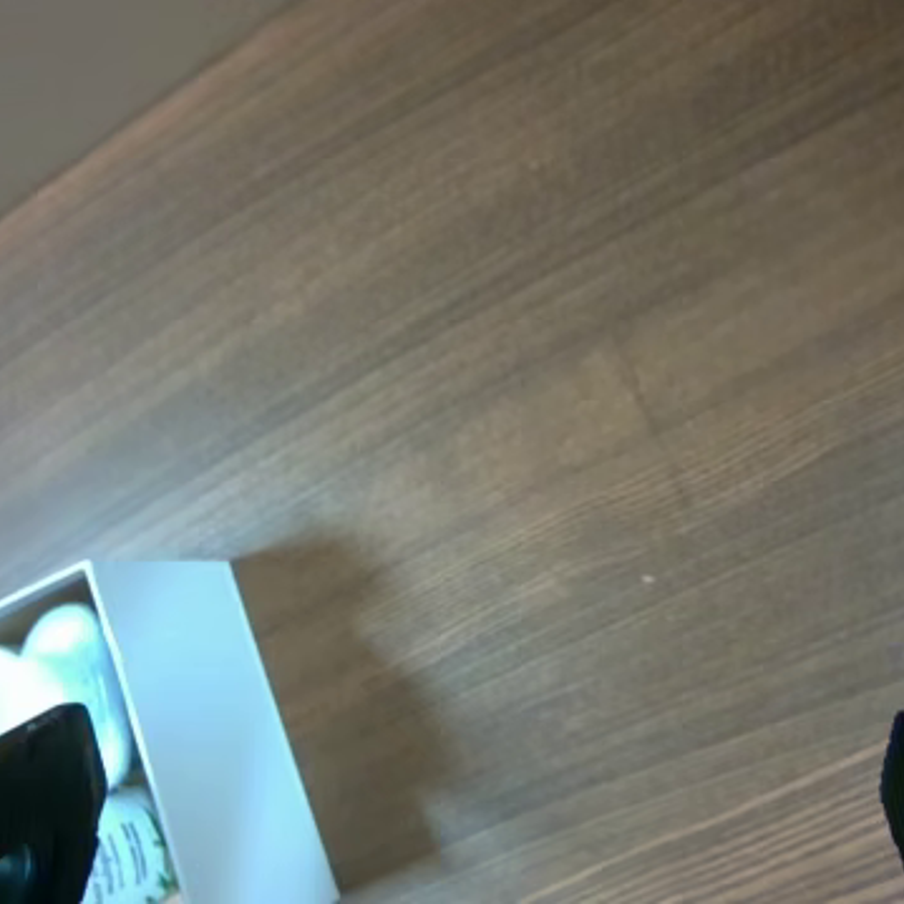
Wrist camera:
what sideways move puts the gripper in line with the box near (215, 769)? left: 13.7 centimeters
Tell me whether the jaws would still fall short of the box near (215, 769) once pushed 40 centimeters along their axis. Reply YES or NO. NO
